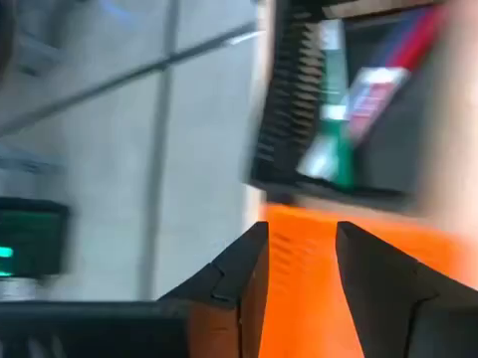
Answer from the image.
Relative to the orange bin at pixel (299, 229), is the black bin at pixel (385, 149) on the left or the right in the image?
right

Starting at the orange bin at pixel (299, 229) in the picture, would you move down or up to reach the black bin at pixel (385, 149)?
up

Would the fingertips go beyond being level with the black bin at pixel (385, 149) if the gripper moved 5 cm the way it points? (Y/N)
N

